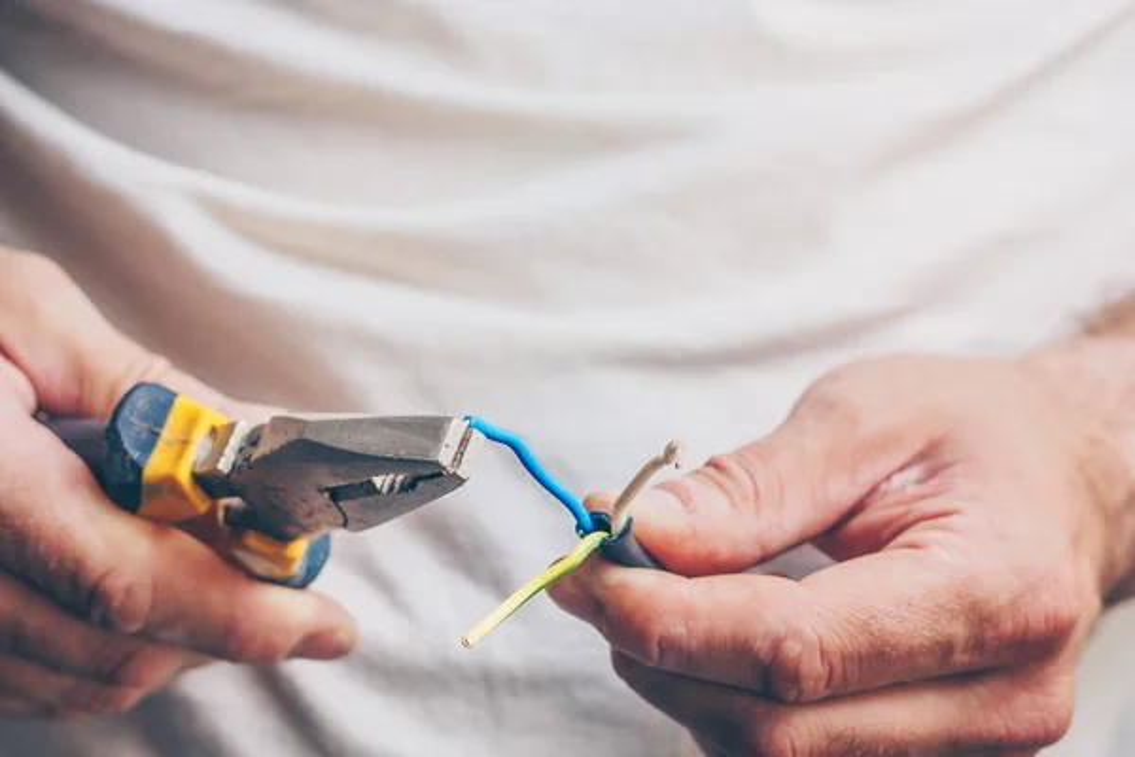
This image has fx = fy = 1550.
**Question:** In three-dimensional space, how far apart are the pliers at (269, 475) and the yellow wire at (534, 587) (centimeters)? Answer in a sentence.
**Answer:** The actual distance between the pliers at (269, 475) and the yellow wire at (534, 587) is close to 6.6cm.

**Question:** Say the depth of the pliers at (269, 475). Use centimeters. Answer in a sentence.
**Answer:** Measured from the camera, the pliers at (269, 475) is 34.1cm away.

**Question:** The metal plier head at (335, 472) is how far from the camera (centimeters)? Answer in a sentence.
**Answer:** The distance between the lens and the metal plier head at (335, 472) is 32.4cm.

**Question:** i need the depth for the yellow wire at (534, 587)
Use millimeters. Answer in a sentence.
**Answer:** The yellow wire at (534, 587) sits 319mm from the camera.

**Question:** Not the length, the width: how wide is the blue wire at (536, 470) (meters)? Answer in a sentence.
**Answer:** The real width of the blue wire at (536, 470) is roughly 0.003m.

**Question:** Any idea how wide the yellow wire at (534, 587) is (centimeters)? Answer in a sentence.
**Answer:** The yellow wire at (534, 587) is approximately 0.3cm in width.

